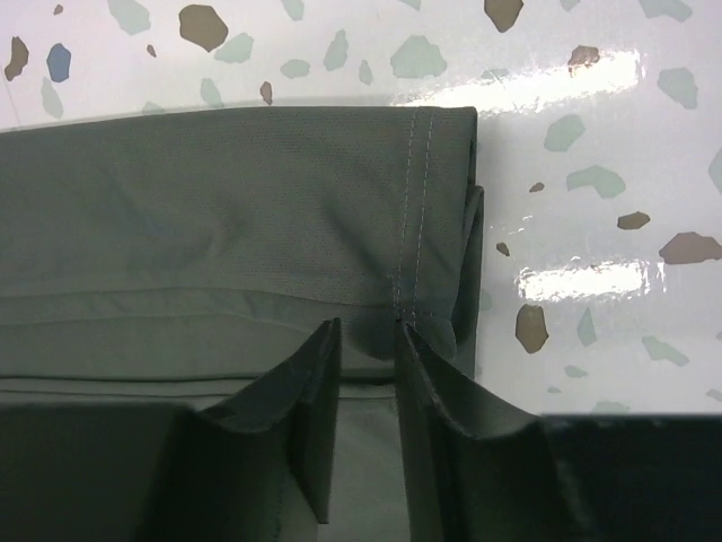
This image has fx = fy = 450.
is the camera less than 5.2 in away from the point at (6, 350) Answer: no
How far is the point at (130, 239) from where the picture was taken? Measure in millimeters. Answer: 201 mm
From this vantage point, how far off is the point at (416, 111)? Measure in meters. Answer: 0.154 m
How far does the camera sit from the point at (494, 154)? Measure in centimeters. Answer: 16.1 cm
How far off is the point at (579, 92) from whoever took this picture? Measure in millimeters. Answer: 150 mm
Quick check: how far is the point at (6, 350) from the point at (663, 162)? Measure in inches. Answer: 12.7 in
